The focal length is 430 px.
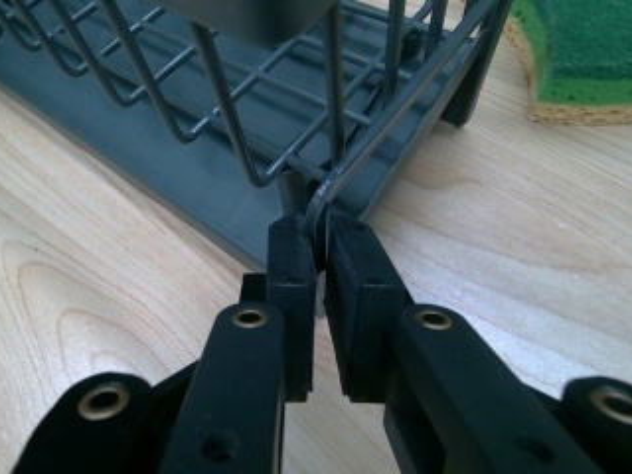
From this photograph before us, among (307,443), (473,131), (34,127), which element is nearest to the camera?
(307,443)

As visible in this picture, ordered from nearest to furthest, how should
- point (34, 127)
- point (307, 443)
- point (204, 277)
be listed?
1. point (307, 443)
2. point (204, 277)
3. point (34, 127)

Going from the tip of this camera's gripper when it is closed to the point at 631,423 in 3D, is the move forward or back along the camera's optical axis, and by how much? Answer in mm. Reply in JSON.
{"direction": "back", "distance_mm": 58}

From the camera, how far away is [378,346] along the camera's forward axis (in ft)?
0.245

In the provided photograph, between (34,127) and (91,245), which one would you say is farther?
(34,127)

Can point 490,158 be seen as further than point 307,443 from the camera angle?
Yes

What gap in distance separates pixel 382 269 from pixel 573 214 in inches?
3.96

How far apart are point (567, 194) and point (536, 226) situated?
0.68 inches

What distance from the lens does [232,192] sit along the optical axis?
0.132 meters

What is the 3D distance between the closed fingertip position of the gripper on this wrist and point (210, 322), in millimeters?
46

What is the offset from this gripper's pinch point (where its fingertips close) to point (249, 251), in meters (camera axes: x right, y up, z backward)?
(-0.019, 0.002, -0.010)

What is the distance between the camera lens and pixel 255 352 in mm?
60

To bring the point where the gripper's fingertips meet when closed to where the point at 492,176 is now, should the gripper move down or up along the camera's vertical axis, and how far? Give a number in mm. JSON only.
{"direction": "up", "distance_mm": 27}

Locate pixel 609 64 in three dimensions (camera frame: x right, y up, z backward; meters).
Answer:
(0.092, 0.054, -0.141)

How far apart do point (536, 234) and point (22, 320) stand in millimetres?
175

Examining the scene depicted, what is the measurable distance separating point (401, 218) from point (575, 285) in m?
0.055

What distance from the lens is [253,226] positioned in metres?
0.125

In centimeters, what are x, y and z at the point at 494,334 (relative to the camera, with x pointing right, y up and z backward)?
(5.1, -2.8, -12.8)

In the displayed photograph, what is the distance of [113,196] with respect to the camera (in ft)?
0.540

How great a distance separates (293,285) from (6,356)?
123 mm

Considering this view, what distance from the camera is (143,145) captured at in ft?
0.495

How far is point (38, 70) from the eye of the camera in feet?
0.584

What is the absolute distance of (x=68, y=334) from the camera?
0.138 meters

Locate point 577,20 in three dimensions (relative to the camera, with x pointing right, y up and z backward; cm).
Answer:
(8.7, 7.2, -14.9)

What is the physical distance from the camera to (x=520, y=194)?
15.0 centimetres

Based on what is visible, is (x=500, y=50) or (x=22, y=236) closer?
(x=22, y=236)

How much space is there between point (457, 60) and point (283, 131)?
0.166 ft
